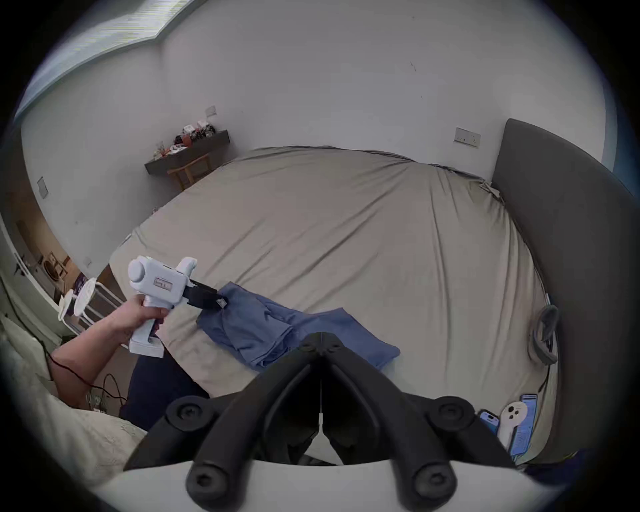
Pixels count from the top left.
How far does the spot at pixel <210, 345> lie from the point of view of this shot, in cm? Around 36.0 centimetres
From the camera, how far is the spot at pixel <258, 359>, in cm? Around 31.2 centimetres
Guess how far the spot at pixel <353, 238> is from the lens. Use cm. Around 57.3 centimetres
Say how far the spot at pixel <241, 285> is from the spot at pixel <393, 149>. Use cm. Around 127.1 centimetres
Report the depth value at the spot at pixel <304, 99>. Use cm. Around 106.7 centimetres
what depth is the spot at pixel <332, 293> at
Use cm. Around 44.6 centimetres
